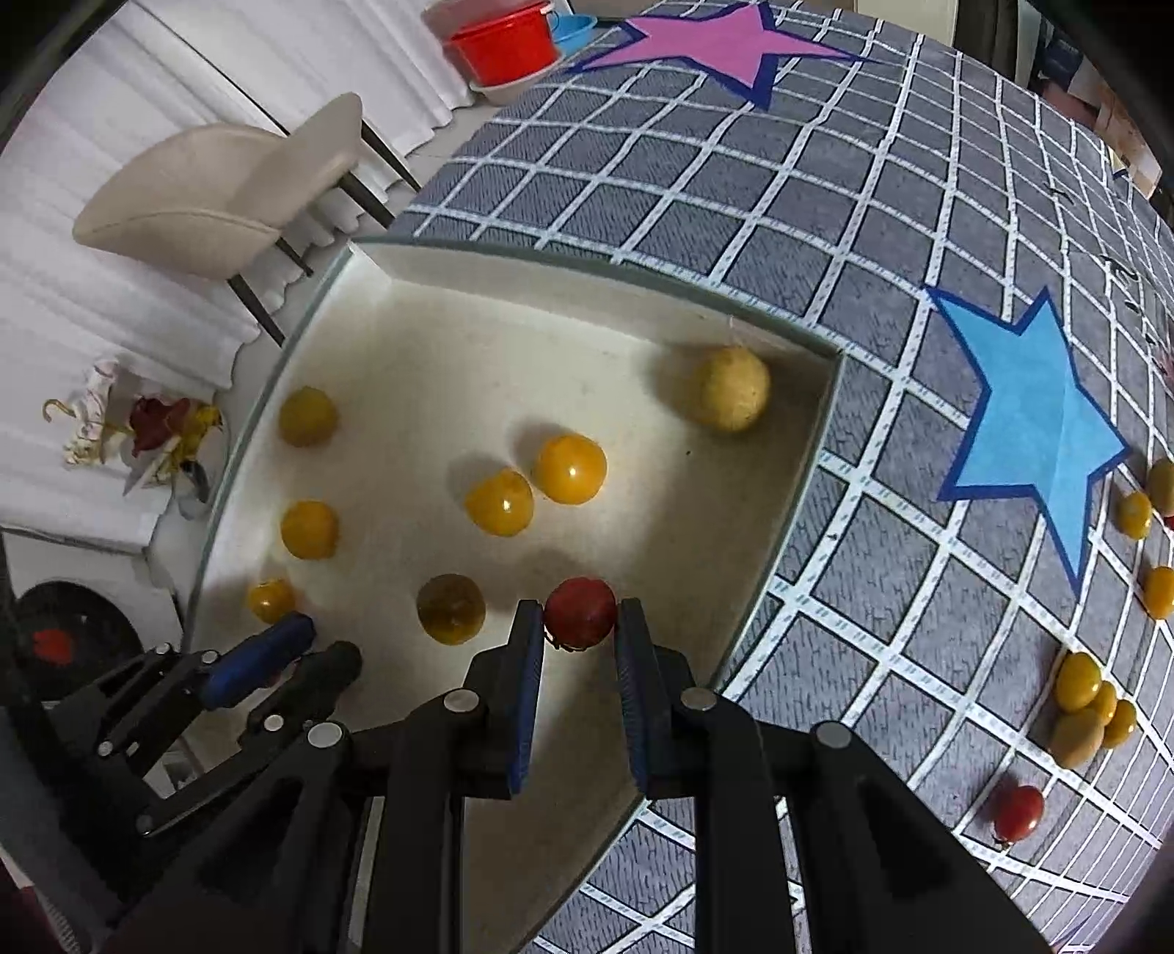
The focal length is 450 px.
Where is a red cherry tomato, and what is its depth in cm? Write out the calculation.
Position in the image: (580, 607)
Edge pixels: (580, 577), (580, 649)
Apparent size = 649 − 577 = 72 px
Actual size ≈ 2.0 cm
Depth = focal length × actual size ÷ apparent size = 450 × 2.0 ÷ 72 = 12.5 cm
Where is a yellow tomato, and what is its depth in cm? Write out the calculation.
Position in the image: (572, 465)
Edge pixels: (555, 500), (586, 437)
Apparent size = √((586 − 555)² + (500 − 437)²) = 70 px
Actual size ≈ 2.1 cm
Depth = focal length × actual size ÷ apparent size = 450 × 2.1 ÷ 70 = 13.5 cm
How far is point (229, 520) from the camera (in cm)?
16.9
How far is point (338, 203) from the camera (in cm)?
101.6
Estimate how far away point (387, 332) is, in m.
0.189
